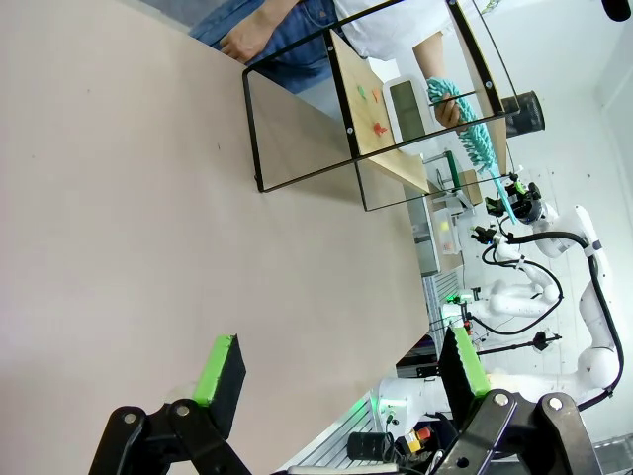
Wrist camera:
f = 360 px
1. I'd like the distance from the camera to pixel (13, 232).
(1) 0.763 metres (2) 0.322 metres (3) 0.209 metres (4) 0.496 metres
3
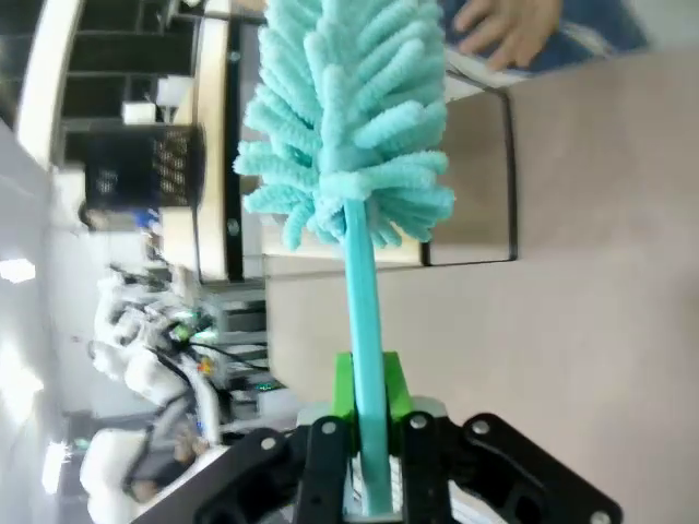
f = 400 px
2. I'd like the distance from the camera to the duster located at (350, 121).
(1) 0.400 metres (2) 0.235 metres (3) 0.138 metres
3
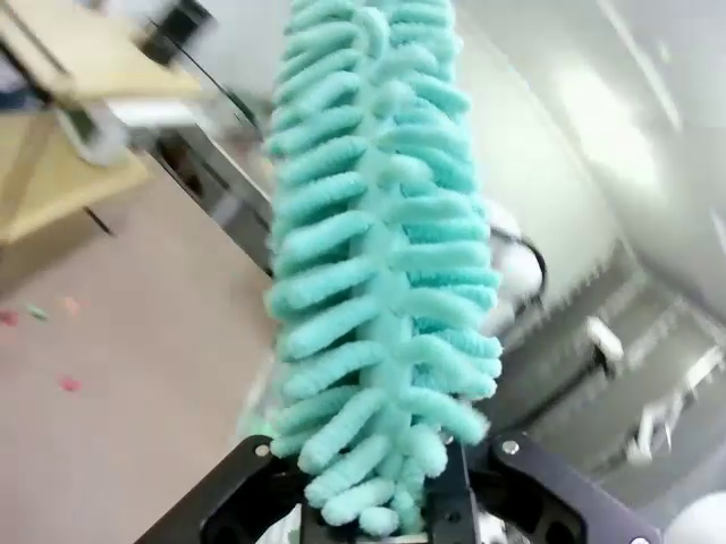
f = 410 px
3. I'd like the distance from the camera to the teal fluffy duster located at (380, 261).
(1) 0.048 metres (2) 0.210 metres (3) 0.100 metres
3
